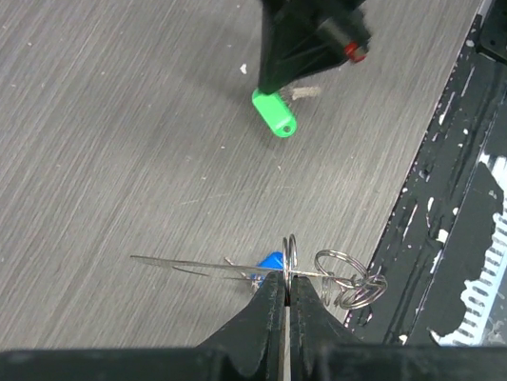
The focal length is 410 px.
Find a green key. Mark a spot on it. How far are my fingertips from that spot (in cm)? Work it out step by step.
Where the fingertips would meet: pixel (284, 279), depth ≈ 14.9 cm
Green key: pixel (270, 106), depth ≈ 34.7 cm
Forward = object depth − fingertip depth = 34.7 − 14.9 = 19.8 cm
Right of the fingertips ≈ -1.5 cm
Down from the fingertips ≈ -12.2 cm
Distance = √(forward² + right² + down²) = √(19.8² + (-1.5)² + (-12.2)²) = 23.3 cm
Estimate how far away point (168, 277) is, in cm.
36.2
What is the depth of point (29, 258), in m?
0.349
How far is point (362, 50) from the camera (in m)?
0.283
